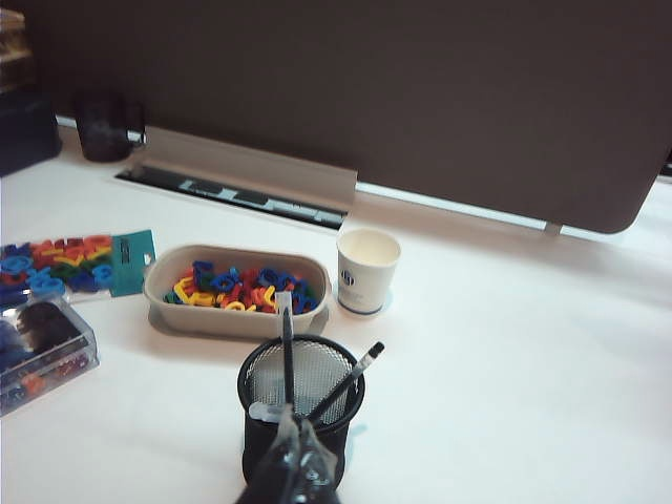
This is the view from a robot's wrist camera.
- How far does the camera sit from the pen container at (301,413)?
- The distance between the lens and the pen container at (301,413) is 37.0cm.
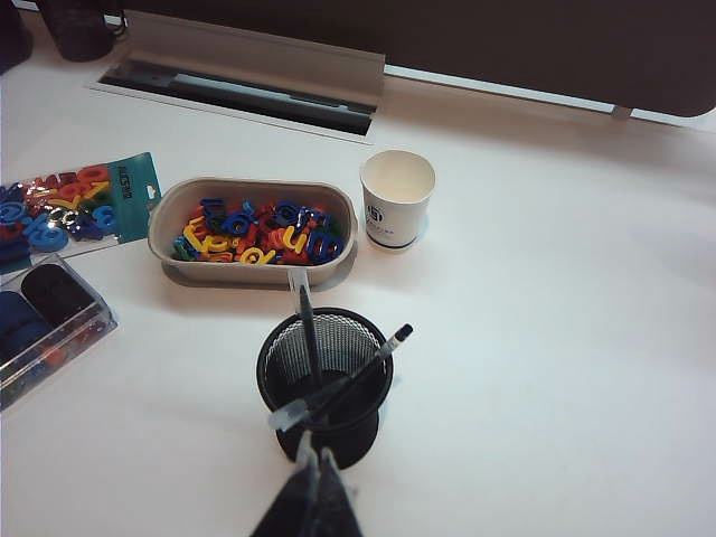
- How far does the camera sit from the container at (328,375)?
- The distance between the lens and the container at (328,375) is 40.3cm.
